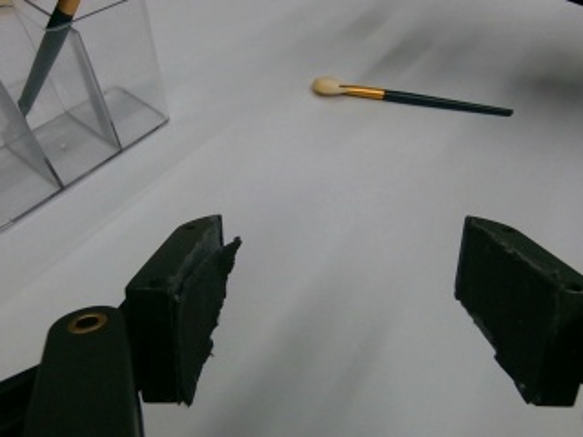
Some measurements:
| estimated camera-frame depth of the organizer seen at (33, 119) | 8 inches. |
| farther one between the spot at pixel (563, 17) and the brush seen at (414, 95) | The spot at pixel (563, 17). |
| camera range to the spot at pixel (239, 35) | 14 inches. |
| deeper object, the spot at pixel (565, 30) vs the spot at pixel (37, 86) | The spot at pixel (565, 30). |
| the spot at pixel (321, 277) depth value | 8 inches. |
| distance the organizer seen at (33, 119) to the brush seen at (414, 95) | 10 inches. |
